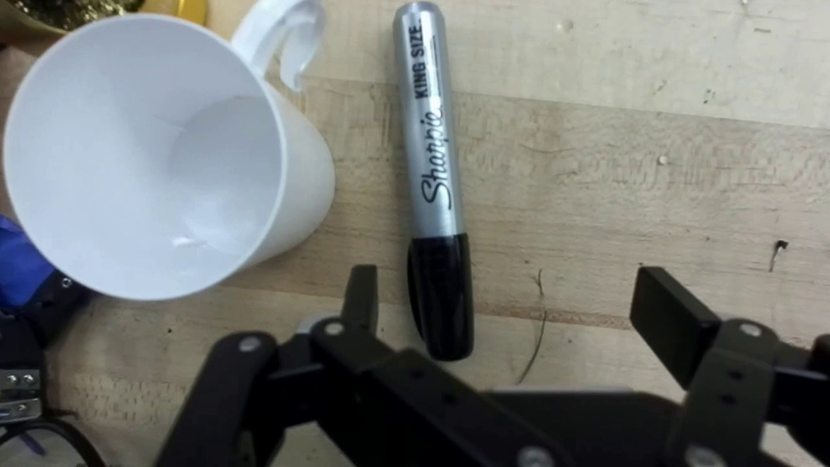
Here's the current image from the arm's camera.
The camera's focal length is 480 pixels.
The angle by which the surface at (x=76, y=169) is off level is 89°.
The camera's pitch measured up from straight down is 4°.
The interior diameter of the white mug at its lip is 69 mm.
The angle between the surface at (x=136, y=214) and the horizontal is 88°.
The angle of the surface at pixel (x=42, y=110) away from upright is 6°.
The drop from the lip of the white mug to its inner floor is 74 mm.
